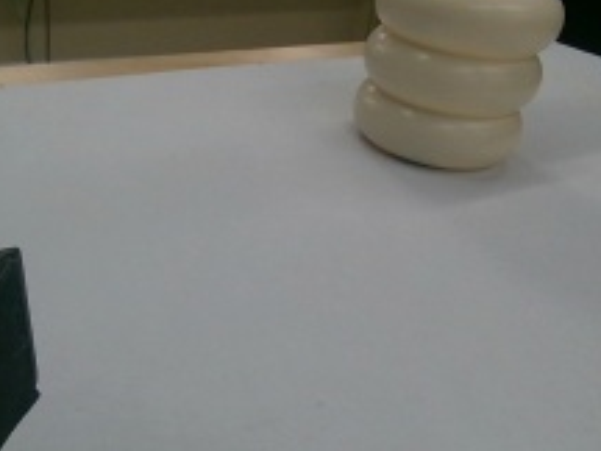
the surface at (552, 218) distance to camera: 32.2 centimetres.
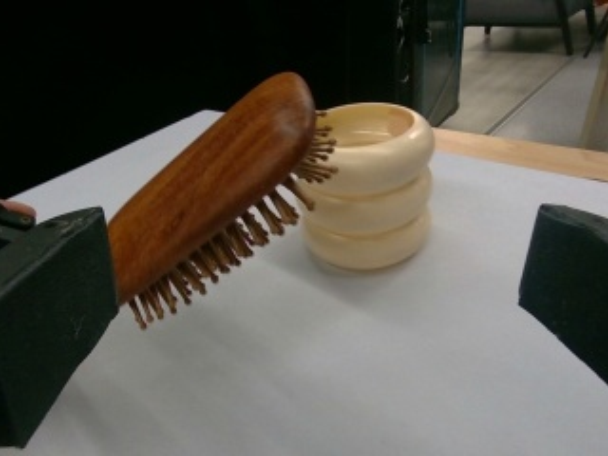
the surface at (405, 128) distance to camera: 30.3 centimetres.
